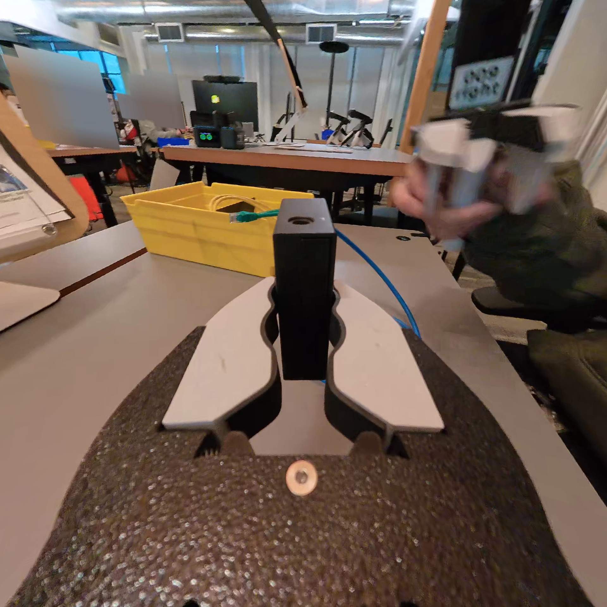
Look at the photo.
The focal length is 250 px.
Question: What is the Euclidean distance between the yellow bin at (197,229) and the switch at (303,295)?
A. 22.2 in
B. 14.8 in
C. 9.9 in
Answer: B

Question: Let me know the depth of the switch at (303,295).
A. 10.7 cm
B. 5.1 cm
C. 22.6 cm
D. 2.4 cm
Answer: A

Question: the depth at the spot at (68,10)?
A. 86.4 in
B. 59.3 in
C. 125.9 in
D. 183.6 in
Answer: D

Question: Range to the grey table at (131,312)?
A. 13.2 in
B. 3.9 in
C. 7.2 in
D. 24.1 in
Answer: A

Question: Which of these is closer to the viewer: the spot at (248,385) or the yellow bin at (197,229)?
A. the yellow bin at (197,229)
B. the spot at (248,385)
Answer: B

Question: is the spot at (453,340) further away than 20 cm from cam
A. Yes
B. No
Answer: A

